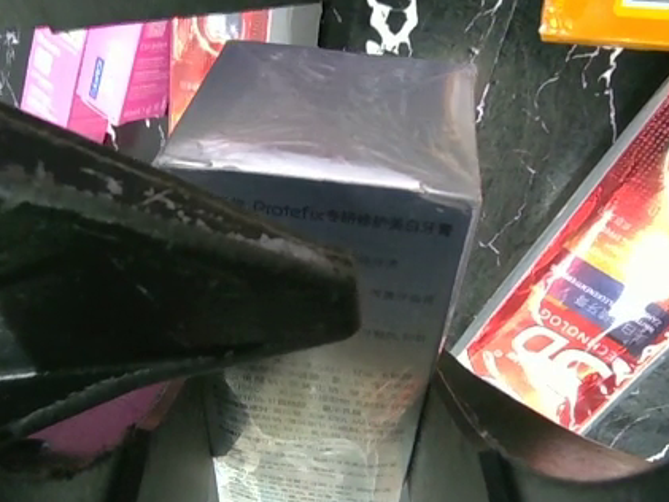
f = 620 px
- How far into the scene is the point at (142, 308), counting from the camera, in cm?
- Estimated at 6.6 centimeters.
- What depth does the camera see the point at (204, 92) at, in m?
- Looks like 0.093 meters.
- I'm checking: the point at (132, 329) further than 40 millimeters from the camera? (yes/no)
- Yes
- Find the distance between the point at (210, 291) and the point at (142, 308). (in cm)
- Roughly 0.8 centimeters in a straight line.
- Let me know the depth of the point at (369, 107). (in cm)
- 9.2 centimeters or so.
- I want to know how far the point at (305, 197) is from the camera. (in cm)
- The depth is 8.2 centimeters.
